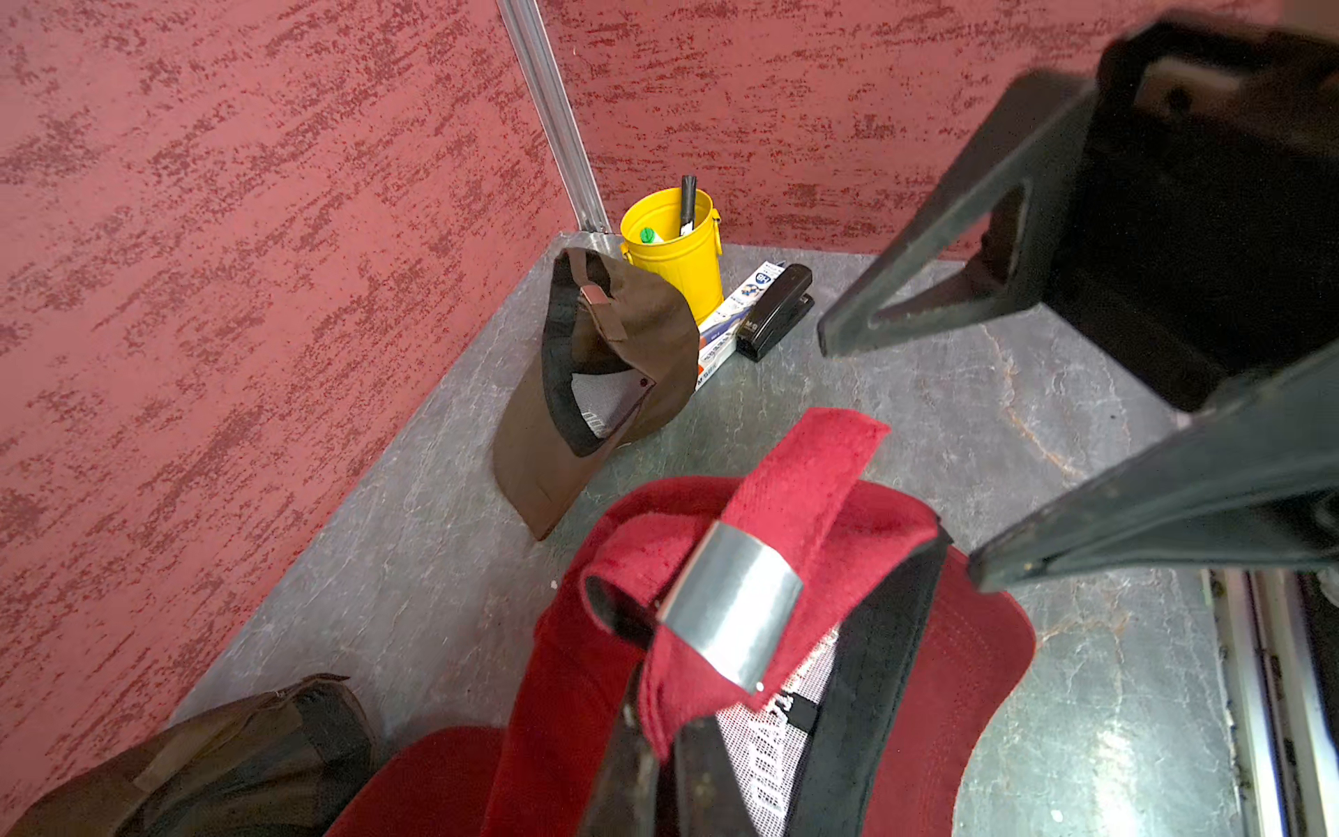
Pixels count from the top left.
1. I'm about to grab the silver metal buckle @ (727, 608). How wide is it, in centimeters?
1.9
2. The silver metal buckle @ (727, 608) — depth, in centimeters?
7.6
